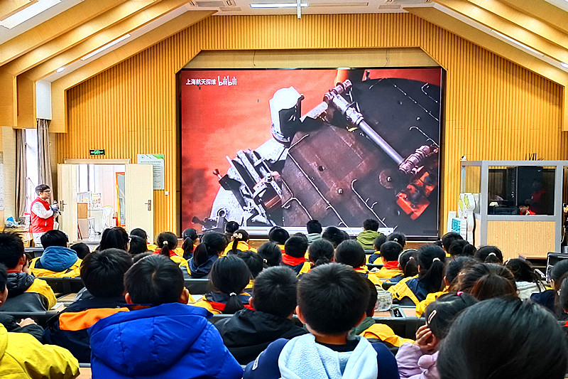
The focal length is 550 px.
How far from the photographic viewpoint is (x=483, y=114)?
37.0 ft

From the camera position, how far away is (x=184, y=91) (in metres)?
11.4

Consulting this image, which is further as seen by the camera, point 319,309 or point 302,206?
point 302,206

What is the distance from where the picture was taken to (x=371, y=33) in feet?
36.6

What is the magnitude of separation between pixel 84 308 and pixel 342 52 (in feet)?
31.6

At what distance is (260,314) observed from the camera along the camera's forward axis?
2.53 m

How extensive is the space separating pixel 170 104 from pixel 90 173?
89.3 inches

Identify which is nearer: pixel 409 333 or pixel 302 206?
pixel 409 333

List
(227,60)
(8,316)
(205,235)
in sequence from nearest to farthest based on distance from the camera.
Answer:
(8,316)
(205,235)
(227,60)

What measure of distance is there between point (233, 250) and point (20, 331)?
11.1 ft

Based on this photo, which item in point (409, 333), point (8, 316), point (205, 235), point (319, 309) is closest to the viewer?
point (319, 309)

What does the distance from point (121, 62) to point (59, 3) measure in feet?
10.4

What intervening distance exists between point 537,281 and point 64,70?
376 inches

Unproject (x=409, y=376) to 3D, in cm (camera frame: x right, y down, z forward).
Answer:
(48, 71, 210)

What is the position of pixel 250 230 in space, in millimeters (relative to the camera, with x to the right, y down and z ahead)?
(-678, 846, 11398)

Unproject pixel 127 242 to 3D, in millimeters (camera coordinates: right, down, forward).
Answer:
(-1581, 531, 5605)

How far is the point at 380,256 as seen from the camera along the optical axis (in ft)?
19.6

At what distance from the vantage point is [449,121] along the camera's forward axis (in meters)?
11.2

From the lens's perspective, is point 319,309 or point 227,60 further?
point 227,60

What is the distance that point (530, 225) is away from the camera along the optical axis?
924 centimetres

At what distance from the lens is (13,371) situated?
75.3 inches

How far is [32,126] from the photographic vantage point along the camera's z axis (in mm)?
9969

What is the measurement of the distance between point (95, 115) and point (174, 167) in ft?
6.54
